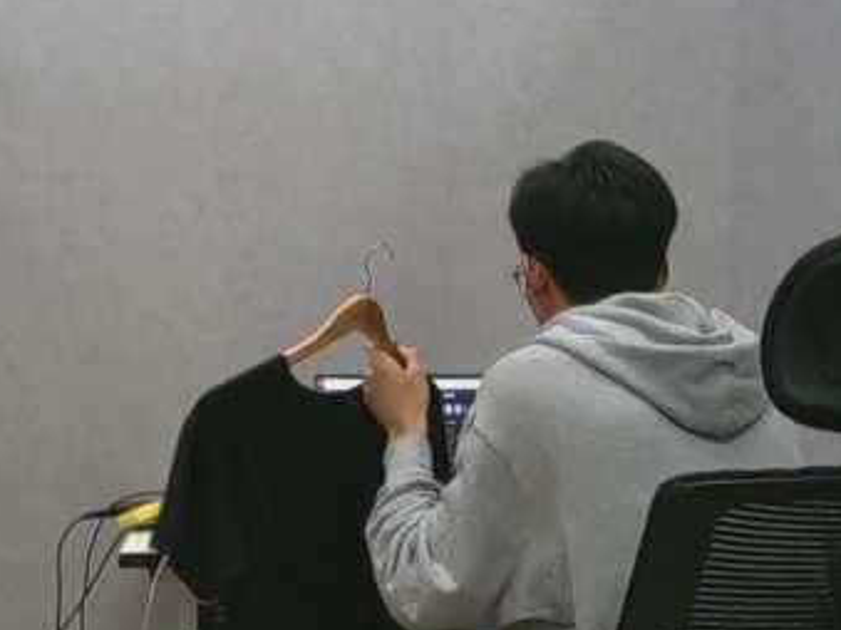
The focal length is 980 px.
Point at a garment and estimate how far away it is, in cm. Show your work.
Position in the image: (636, 393)
Edges: (456, 628), (707, 309)
Apparent size = √((707 - 456)² + (628 - 309)²) = 406 px
Physical size ≈ 44.0 cm
Distance from the camera = focal length · physical size / apparent size = 980 · 44.0 / 406 = 106.2 cm
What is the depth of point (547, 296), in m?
1.163
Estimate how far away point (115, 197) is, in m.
1.898
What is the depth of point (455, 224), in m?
1.999
